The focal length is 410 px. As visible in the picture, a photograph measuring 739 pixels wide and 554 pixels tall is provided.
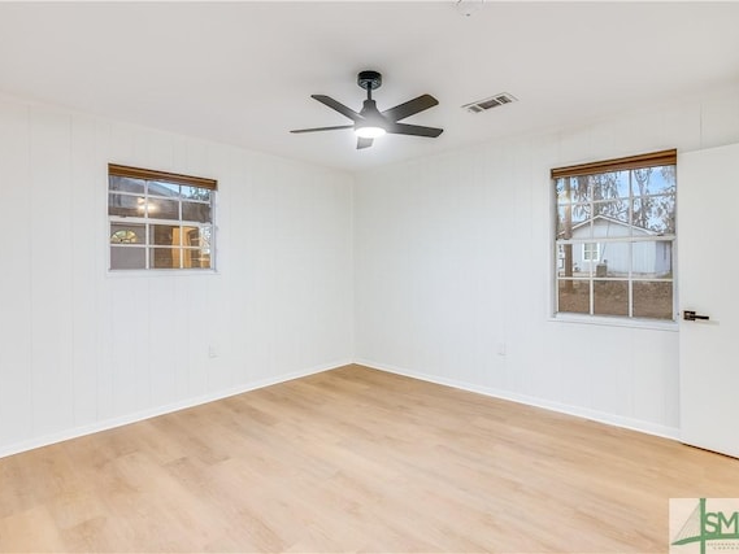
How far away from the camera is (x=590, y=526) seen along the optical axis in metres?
2.02

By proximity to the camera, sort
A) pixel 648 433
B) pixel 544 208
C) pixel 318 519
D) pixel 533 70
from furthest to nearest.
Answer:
pixel 544 208
pixel 648 433
pixel 533 70
pixel 318 519

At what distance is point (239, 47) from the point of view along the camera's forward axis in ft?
7.66

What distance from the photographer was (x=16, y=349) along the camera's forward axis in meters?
3.06

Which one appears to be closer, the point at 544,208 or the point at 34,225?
the point at 34,225

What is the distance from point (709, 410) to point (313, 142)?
12.9 ft

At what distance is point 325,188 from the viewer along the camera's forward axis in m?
5.18

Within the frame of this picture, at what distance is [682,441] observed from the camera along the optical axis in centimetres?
287

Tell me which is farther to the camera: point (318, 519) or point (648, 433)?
point (648, 433)

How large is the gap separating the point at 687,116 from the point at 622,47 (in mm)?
1157

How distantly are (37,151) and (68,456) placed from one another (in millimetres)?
2231

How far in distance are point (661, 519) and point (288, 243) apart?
13.2 feet

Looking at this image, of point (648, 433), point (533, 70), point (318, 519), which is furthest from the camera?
point (648, 433)

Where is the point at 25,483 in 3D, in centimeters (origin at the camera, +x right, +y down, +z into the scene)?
(-211, 127, 260)

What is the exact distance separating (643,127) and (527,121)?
2.89 feet

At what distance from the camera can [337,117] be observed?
3.36 metres

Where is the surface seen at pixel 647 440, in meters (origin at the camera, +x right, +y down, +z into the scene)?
(2.09, 1.23, 2.98)

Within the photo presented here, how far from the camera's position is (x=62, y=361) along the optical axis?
3265 mm

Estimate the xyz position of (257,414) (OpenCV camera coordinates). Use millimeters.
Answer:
(-991, 1229, 3693)

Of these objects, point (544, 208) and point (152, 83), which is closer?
point (152, 83)

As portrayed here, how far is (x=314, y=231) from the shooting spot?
5085 millimetres

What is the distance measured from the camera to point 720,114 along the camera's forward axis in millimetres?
2816

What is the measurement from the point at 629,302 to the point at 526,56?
2.19 m
